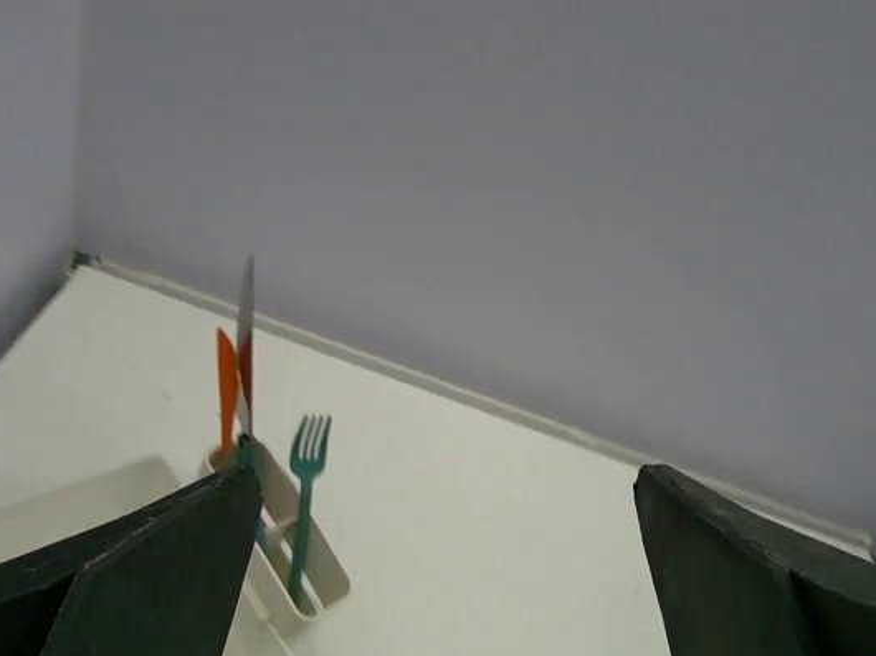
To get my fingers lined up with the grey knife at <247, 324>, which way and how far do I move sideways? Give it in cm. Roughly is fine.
For the grey knife at <247, 324>: 13cm left.
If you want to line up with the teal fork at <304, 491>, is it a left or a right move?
Left, as far as I can tell.
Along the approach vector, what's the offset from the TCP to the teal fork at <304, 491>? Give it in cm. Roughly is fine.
Still 13cm.
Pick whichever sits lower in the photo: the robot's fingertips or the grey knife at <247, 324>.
In the photo, the robot's fingertips appear lower than the grey knife at <247, 324>.
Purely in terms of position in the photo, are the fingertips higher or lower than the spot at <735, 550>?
The fingertips are higher in the photo.
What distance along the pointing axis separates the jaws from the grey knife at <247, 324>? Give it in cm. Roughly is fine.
That'd be 20cm.
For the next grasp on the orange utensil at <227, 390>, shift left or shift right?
Left!
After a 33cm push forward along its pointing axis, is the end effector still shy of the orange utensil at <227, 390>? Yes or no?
No.
